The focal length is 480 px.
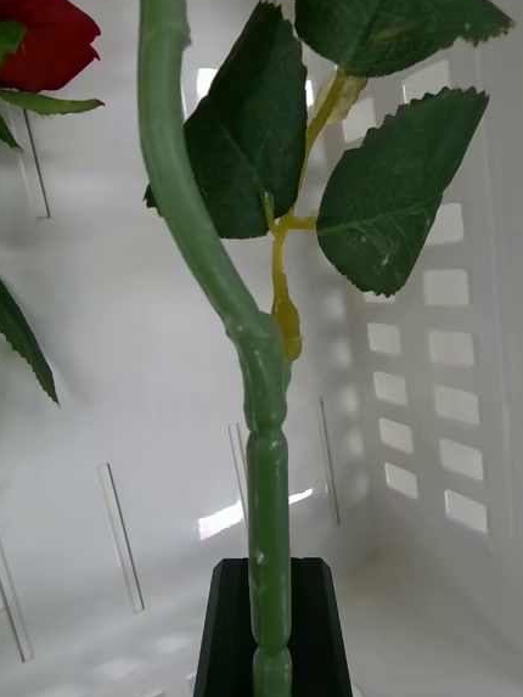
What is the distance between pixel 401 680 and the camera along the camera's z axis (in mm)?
209

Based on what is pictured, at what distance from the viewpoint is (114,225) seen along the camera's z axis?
0.192 meters

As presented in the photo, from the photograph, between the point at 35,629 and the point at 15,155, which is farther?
the point at 35,629

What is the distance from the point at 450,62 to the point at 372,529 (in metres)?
0.223

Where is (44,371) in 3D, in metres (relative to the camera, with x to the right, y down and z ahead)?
(-0.082, 0.009, 0.179)

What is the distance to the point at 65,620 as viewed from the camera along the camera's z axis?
0.205 m

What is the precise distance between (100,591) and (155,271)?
0.462 ft

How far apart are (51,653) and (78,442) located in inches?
3.65

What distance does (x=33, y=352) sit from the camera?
0.176 m

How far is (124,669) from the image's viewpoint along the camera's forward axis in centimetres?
21.9

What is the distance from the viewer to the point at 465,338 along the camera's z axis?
0.188 metres

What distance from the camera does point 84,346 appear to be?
0.632 ft

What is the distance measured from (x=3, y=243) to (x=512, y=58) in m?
0.185

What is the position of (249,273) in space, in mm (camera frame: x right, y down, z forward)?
(-5, -35, 219)

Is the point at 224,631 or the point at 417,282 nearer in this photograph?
the point at 224,631

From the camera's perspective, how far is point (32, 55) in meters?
0.131

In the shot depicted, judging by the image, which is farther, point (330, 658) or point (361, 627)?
point (361, 627)

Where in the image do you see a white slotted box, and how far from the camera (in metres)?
[439,431], 0.212 metres
